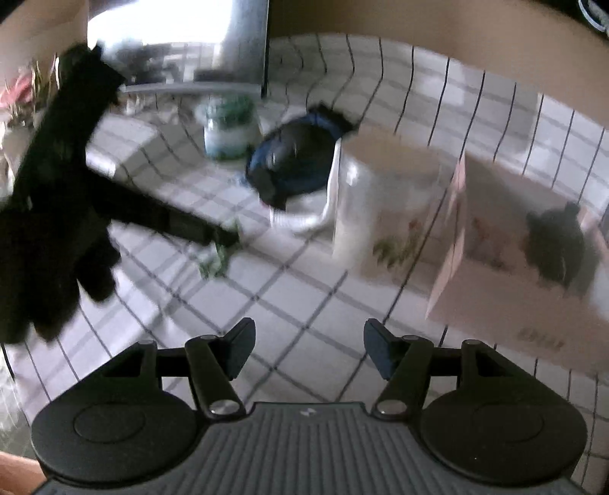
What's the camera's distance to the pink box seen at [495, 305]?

The pink box seen at [495, 305] appears at a camera distance of 16.0 cm.

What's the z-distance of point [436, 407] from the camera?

The camera sees point [436, 407] at a depth of 5.4 cm.

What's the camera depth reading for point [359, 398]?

Along the camera's viewing axis, point [359, 398] is 15.9 cm out.

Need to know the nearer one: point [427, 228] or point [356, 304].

Looking at point [427, 228] and point [356, 304], the camera sits closer to point [356, 304].

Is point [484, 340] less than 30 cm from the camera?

yes

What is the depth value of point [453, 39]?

In this image, the depth of point [453, 39] is roughly 25.5 cm.

